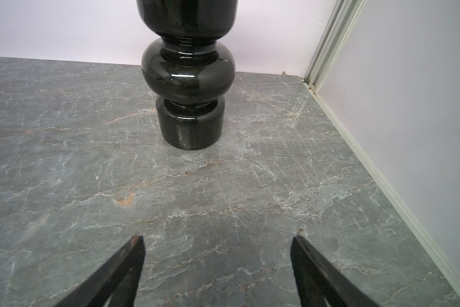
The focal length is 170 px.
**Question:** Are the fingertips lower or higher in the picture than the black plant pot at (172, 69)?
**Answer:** Lower.

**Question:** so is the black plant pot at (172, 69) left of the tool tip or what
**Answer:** Yes.

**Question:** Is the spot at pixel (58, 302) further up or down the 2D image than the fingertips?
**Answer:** Down.

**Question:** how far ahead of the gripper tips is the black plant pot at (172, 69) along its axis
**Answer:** About 4.5 inches.

